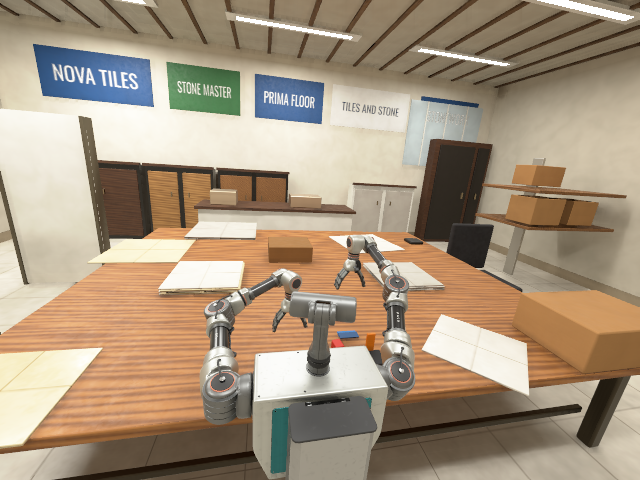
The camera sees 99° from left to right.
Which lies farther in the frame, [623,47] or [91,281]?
[623,47]

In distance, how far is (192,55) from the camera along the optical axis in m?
5.463

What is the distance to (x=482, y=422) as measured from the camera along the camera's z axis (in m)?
1.837

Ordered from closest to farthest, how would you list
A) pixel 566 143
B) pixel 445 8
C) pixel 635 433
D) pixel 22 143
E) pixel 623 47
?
pixel 635 433
pixel 22 143
pixel 445 8
pixel 623 47
pixel 566 143

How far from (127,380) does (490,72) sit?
7.887 meters

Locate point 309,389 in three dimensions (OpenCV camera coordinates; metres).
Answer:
(-0.027, 0.384, 0.700)

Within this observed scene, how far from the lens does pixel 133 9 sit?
4.373 metres

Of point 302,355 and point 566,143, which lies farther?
point 566,143

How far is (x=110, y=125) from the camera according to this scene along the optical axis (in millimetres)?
5526

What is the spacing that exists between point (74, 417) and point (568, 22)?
651.3 centimetres

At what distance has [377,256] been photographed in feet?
4.229

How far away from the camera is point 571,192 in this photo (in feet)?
13.323

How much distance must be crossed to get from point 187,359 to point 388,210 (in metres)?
6.009

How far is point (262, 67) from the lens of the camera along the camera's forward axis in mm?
5759

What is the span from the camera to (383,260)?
4.123ft

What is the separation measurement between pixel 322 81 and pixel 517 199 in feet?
14.941

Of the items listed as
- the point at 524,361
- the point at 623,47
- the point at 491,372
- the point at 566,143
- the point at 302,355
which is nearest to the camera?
the point at 302,355

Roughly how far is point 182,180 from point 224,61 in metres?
2.587

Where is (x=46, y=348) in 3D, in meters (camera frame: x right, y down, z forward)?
(-1.508, 0.598, 1.505)

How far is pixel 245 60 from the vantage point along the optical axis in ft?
18.581

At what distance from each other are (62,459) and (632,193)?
7443 millimetres

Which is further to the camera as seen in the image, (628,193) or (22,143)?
(628,193)

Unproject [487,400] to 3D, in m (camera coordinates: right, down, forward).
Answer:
(1.444, 1.383, 2.353)
